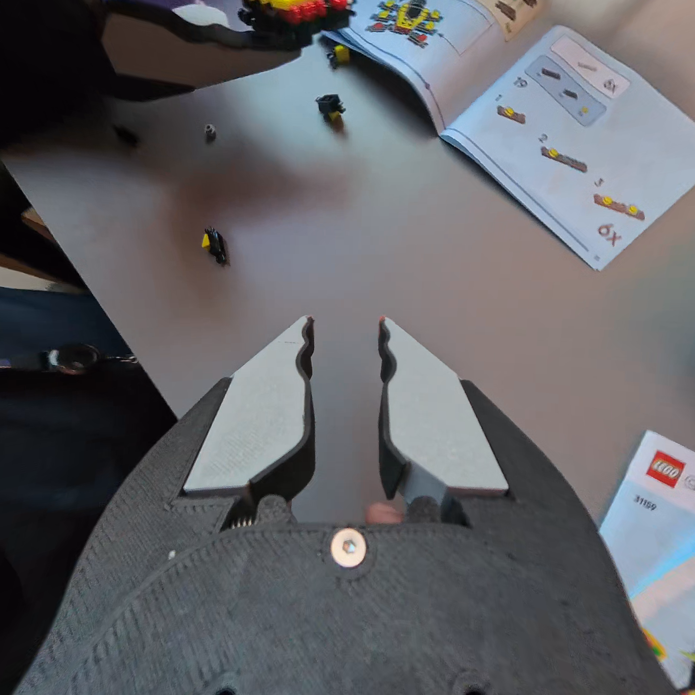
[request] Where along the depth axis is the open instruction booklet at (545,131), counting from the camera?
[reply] Roughly 7.3 in
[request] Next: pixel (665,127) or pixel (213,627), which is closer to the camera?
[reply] Pixel (213,627)
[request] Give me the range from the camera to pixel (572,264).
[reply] Roughly 7.0 in
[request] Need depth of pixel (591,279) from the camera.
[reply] Roughly 6.9 in
